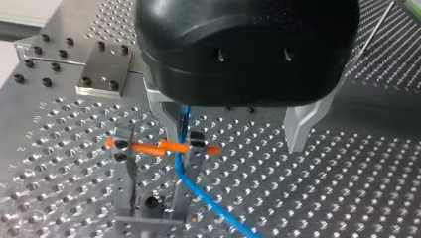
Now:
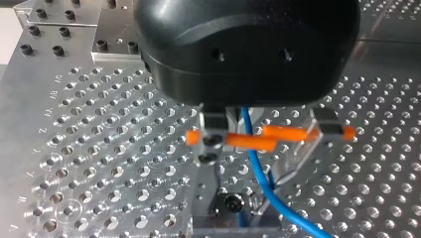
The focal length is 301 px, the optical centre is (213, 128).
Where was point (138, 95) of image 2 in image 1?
[112, 126]
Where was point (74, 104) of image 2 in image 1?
[54, 129]
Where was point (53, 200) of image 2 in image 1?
[20, 210]
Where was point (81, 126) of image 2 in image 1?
[57, 148]
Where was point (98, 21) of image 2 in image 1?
[87, 60]
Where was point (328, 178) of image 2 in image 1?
[269, 212]
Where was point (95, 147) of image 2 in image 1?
[66, 167]
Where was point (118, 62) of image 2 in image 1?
[99, 97]
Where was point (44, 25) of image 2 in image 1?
[38, 59]
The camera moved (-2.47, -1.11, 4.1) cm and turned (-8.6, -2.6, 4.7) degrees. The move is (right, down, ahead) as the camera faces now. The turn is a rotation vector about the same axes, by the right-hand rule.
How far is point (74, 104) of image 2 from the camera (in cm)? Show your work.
Match in image 1: (54, 129)
Lens distortion: small
With the camera's turn undone = (54, 129) rotated by (8.6, 2.6, -4.7) degrees = (69, 96)
Parallax in y = 96 - 104 = -8 px, too small to triangulate
Depth by eye: about 26.8 cm
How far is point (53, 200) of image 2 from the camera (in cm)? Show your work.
Match in image 1: (20, 210)
Lens distortion: small
With the camera's turn undone = (20, 210) rotated by (8.6, 2.6, -4.7) degrees = (49, 176)
Parallax in y = 176 - 200 = -24 px
Pixels from centre = 176 - 128 = 48 px
Depth = (focal length * move down - pixels from centre * move ahead) / parallax = (301 * (-1.11) - 48 * 4.1) / (-24) = (-334.11 - 196.8) / (-24) = -530.91 / (-24) = 22.1 cm
